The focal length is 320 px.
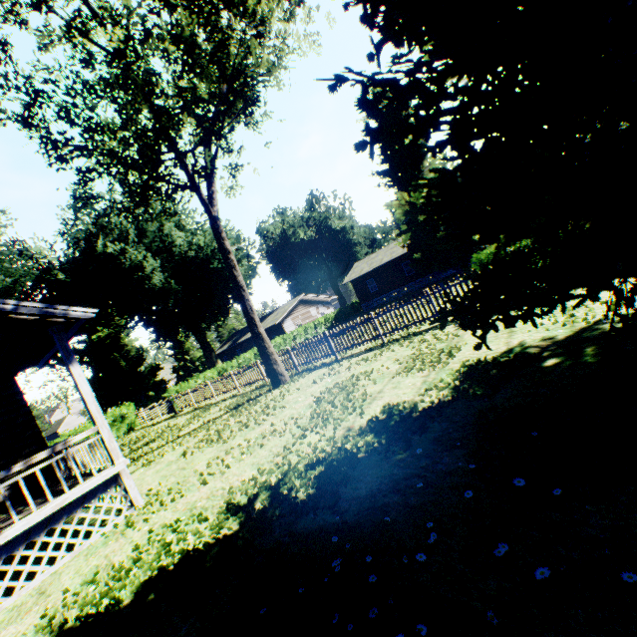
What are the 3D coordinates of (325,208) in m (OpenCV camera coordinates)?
(1.18, -18.92, 55.10)

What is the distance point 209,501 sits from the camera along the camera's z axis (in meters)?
5.74

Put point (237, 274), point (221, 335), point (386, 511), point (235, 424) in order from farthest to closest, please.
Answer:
point (221, 335) > point (237, 274) > point (235, 424) > point (386, 511)

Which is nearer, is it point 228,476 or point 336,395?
point 228,476

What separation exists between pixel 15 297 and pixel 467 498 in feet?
136

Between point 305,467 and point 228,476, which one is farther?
point 228,476

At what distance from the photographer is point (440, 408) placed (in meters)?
5.17

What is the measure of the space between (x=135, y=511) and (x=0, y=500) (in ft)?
17.5

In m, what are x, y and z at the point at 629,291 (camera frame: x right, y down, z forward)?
(3.62, -0.31, 3.71)

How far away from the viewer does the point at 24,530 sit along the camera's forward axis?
5779 millimetres

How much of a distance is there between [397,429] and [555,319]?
14.1 ft

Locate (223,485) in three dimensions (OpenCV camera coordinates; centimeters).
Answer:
(-183, 324, 617)

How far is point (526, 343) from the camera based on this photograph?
622 centimetres

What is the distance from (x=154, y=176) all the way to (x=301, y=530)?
48.5ft

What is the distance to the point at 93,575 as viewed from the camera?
5024mm

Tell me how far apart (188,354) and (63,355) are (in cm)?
5560

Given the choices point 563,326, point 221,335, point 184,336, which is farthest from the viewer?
point 221,335

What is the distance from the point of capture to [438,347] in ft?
29.1

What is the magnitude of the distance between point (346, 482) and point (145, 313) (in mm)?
42959

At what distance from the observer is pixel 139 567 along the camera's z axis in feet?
15.1

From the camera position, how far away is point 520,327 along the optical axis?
7311 mm

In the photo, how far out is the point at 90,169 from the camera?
1174 centimetres

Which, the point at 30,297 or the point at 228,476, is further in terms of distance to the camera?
the point at 30,297
